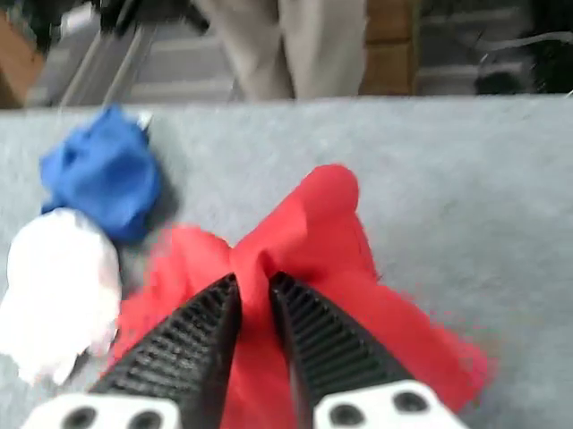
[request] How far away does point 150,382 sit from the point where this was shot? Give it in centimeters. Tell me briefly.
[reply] About 8 cm from the camera.
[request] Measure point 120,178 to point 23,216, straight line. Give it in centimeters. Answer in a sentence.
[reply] I'd say 21 cm.
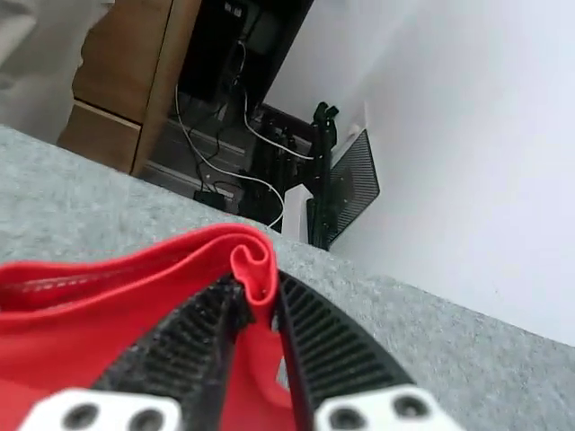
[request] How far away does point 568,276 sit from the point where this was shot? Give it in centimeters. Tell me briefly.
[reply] About 39 cm from the camera.
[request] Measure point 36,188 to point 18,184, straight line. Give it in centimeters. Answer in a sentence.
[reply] I'd say 1 cm.
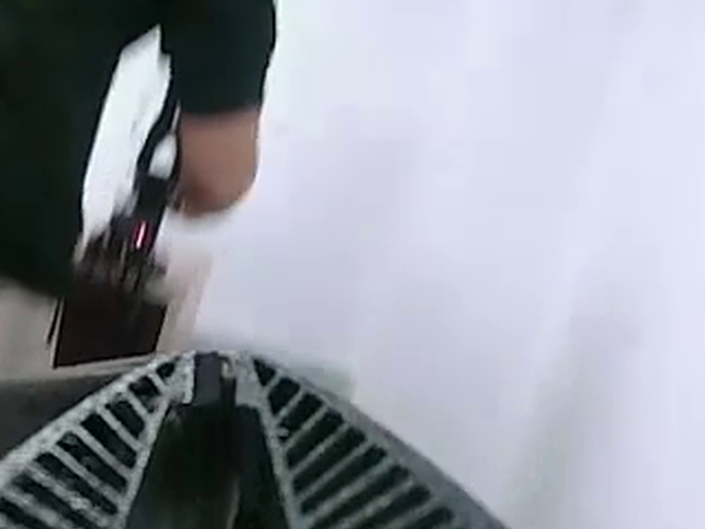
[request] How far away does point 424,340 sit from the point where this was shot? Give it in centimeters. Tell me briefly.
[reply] About 155 cm from the camera.
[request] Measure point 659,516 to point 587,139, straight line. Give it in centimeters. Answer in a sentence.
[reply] I'd say 50 cm.
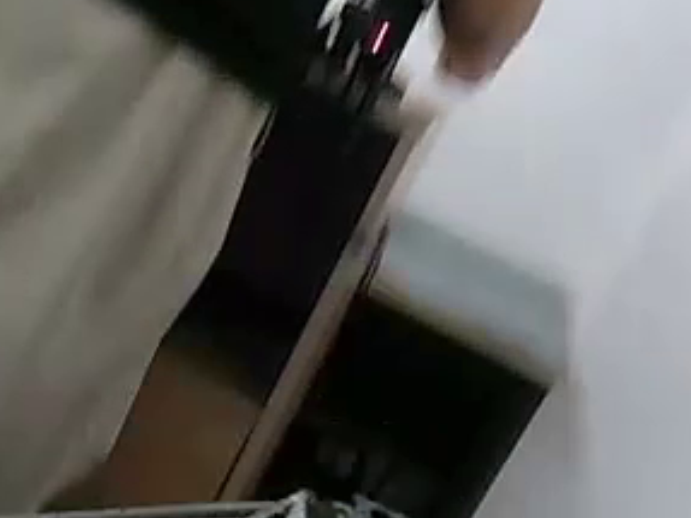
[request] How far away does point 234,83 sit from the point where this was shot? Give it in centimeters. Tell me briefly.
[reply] About 65 cm from the camera.
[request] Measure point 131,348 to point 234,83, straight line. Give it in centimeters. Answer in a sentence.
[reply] I'd say 19 cm.
